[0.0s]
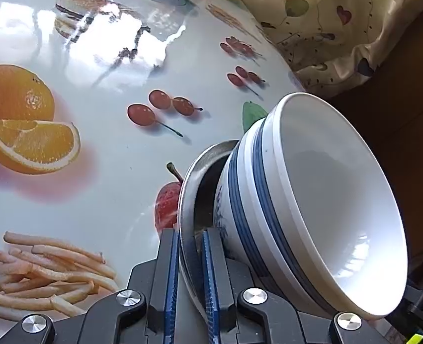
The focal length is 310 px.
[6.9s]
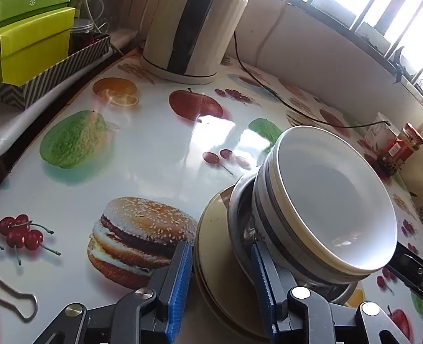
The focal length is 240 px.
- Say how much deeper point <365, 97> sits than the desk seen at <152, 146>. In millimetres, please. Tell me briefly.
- 316 mm farther.
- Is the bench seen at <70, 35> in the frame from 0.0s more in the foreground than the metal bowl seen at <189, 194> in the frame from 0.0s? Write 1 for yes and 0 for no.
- 0
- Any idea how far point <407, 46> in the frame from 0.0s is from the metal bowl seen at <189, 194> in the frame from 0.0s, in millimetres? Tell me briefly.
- approx 1070 mm
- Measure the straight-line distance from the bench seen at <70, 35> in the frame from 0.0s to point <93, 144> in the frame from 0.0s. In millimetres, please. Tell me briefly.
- Roughly 94 mm in a straight line.
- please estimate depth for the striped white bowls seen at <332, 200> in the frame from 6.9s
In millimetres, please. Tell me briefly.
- About 160 mm from the camera.
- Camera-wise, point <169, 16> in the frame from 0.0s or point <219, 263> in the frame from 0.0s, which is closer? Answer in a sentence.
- That's point <219, 263> in the frame from 0.0s.
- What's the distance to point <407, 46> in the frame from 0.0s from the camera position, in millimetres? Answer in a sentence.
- It's 824 mm away.
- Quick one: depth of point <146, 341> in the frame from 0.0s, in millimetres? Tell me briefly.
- Depth: 67 mm.
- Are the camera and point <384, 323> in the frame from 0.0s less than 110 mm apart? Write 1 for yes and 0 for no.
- 0
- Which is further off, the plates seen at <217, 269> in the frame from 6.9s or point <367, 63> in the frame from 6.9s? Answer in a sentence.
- Point <367, 63> in the frame from 6.9s sits farther back.
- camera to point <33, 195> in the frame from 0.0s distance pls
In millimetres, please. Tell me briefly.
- Roughly 124 mm from the viewpoint.
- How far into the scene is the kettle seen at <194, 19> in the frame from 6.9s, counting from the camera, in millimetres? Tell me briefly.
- About 290 mm.
